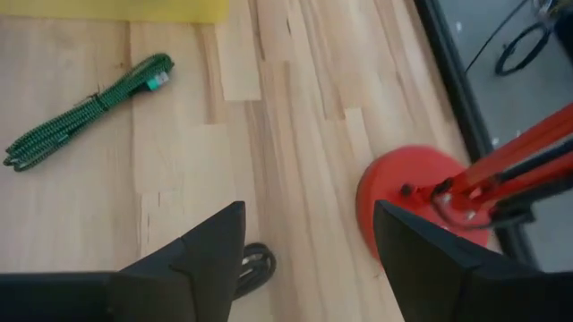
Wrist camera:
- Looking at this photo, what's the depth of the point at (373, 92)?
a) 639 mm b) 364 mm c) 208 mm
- b
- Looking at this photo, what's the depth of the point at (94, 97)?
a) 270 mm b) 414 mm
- a
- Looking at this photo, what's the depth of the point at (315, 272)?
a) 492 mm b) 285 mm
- b
